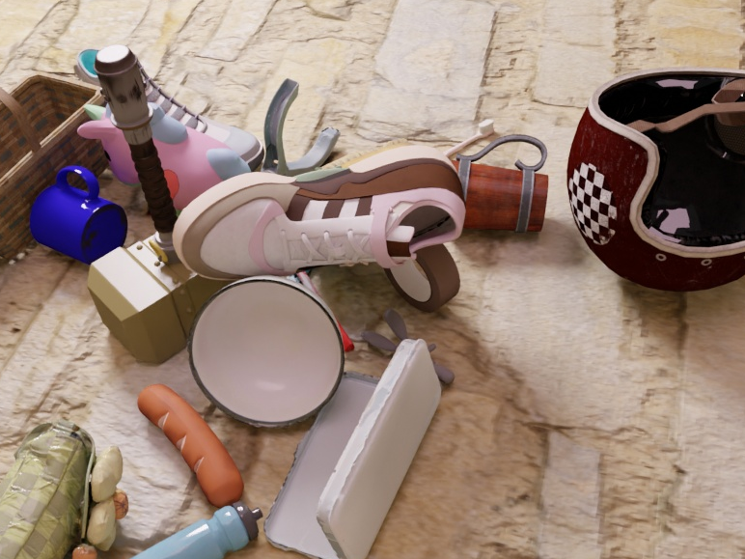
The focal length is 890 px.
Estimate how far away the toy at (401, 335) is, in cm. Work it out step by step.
Edges: (383, 314), (448, 386)
Physical size ~ 10.1 cm
Apparent size = sqrt((448 - 383)**2 + (386 - 314)**2) = 97 px
Distance = focal length * physical size / apparent size = 890 * 10.1 / 97 = 92.7 cm
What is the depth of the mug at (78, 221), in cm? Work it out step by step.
Edges: (56, 175), (124, 242)
Physical size ~ 11.4 cm
Apparent size = sqrt((124 - 56)**2 + (242 - 175)**2) = 95 px
Distance = focal length * physical size / apparent size = 890 * 11.4 / 95 = 106.8 cm
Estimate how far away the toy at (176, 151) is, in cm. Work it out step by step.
Edges: (85, 104), (221, 182)
Physical size ~ 18.6 cm
Apparent size = sqrt((221 - 85)**2 + (182 - 104)**2) = 157 px
Distance = focal length * physical size / apparent size = 890 * 18.6 / 157 = 105.4 cm
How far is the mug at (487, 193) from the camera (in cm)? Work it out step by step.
Edges: (501, 136), (501, 230)
Physical size ~ 10.9 cm
Apparent size = 230 - 136 = 94 px
Distance = focal length * physical size / apparent size = 890 * 10.9 / 94 = 103.2 cm
